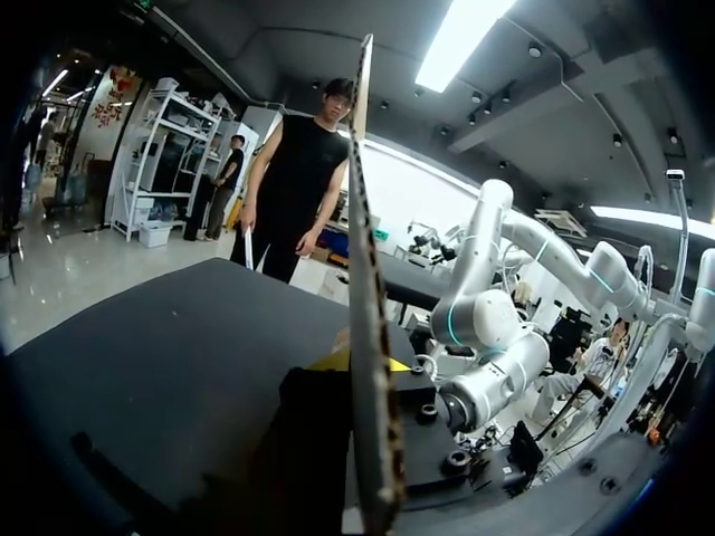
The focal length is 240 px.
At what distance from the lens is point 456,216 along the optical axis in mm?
4772

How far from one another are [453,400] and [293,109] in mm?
5222

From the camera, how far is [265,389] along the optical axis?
0.30 metres

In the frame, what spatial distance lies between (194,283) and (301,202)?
2.230ft

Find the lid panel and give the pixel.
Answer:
[363, 225]

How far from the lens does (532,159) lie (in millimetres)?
3203

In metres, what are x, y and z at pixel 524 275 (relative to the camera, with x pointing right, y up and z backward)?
(4.190, -0.334, -4.940)

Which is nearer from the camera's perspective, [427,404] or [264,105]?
[427,404]

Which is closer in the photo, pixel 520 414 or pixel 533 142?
pixel 520 414

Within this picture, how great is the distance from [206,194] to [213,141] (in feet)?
2.93

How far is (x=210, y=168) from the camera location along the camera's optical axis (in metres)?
3.08

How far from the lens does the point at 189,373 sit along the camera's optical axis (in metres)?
0.25

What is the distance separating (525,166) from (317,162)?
15.279 ft

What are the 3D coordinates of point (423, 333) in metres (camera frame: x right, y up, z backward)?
(0.610, -0.676, -2.112)

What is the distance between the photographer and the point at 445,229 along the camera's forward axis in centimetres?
481.6

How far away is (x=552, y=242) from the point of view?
0.44 m

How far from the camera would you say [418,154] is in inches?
171.42
